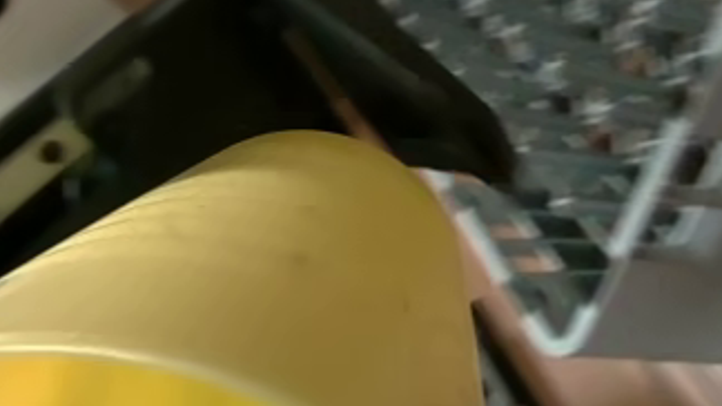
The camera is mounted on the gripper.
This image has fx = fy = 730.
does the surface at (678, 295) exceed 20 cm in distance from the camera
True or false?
True
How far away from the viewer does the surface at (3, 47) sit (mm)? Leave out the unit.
178
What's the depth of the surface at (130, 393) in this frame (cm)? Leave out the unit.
11.2
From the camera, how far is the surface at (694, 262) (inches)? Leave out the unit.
12.2
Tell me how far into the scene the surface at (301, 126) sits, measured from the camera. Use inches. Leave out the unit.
7.6
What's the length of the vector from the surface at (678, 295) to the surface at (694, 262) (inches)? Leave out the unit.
0.8
